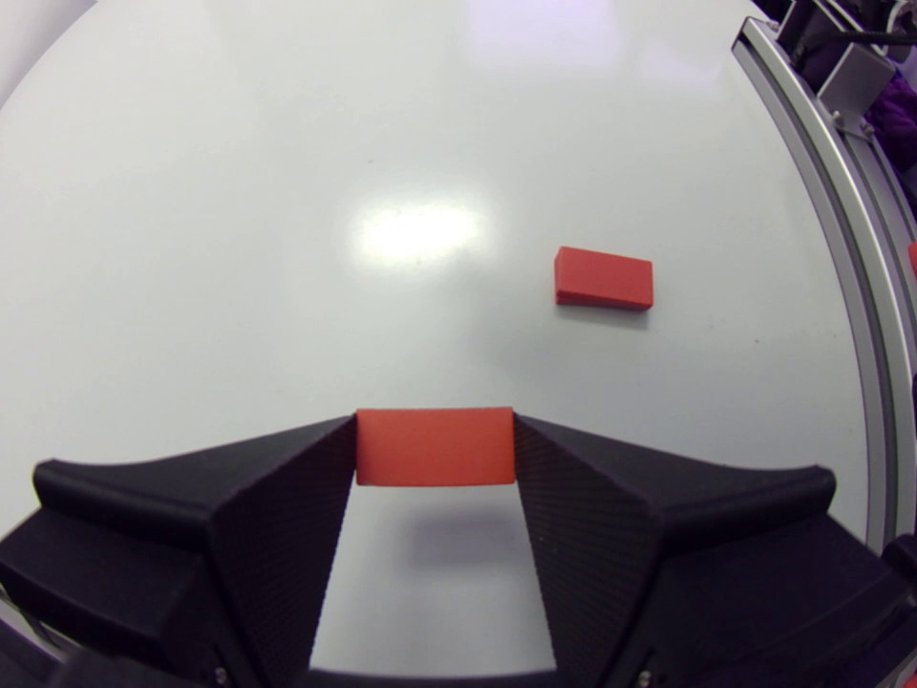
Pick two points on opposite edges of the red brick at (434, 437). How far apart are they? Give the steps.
True span ~ 2.7 cm
Endpoints: (434, 408), (435, 487)
Span in pixels = sqrt((435 - 434)**2 + (487 - 408)**2) = 79 px
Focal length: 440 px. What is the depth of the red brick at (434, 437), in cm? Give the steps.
Distance from the camera = focal length * true span / span in pixels = 440 * 2.7 / 79 = 15.0 cm
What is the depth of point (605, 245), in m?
0.18
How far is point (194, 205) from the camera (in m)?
0.21
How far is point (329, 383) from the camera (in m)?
0.17
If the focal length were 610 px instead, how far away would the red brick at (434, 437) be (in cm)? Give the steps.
Distance from the camera = focal length * true span / span in pixels = 610 * 2.7 / 79 = 20.8 cm
